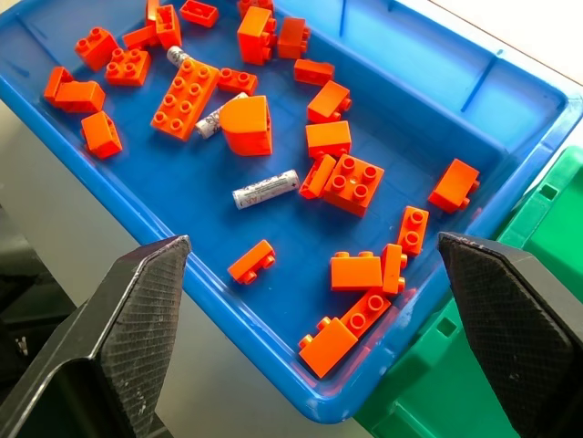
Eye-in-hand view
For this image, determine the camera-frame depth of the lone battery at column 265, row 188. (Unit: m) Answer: About 0.245 m.
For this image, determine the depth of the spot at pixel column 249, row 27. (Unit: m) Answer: About 0.274 m.
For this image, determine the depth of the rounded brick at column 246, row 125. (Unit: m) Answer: About 0.243 m.
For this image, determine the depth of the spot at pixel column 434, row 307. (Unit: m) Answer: About 0.169 m.
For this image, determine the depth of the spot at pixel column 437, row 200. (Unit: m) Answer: About 0.237 m.
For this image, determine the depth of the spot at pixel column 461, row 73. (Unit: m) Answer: About 0.239 m.
